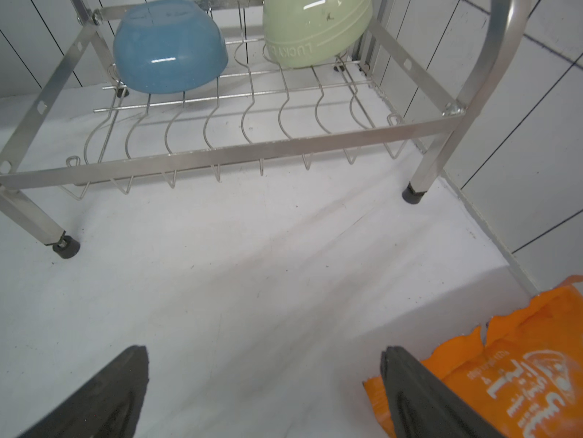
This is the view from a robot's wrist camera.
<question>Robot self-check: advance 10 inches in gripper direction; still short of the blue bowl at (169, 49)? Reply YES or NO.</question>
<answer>NO</answer>
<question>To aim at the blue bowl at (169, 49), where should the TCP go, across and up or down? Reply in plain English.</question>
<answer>The alignment correction needed for the blue bowl at (169, 49) in the tool frame is 3.5 inches to the left and 4.6 inches up.</answer>
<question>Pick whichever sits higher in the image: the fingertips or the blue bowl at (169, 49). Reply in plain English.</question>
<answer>The blue bowl at (169, 49) is higher in the image.</answer>
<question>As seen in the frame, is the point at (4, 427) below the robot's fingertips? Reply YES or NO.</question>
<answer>YES.</answer>
